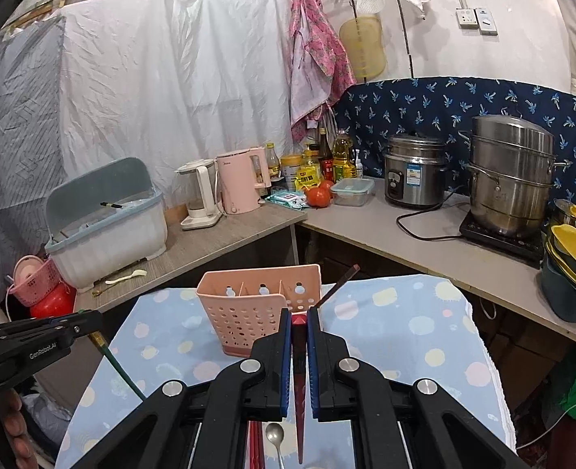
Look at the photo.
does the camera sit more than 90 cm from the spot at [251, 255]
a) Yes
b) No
a
